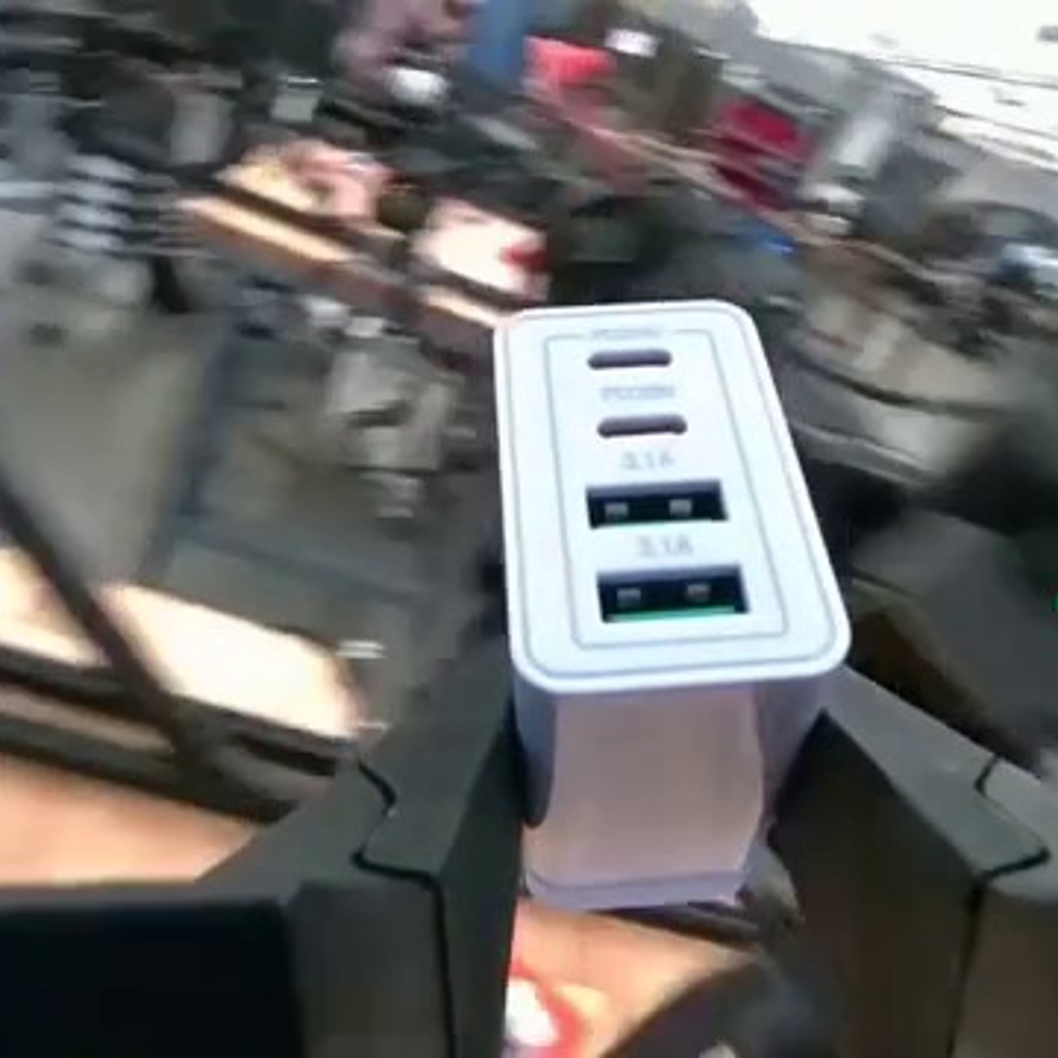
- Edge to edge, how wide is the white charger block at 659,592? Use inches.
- The white charger block at 659,592: about 1.1 inches.
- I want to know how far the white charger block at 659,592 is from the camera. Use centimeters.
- The depth is 8.4 centimeters.
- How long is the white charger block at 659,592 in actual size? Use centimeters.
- My estimate is 6.8 centimeters.
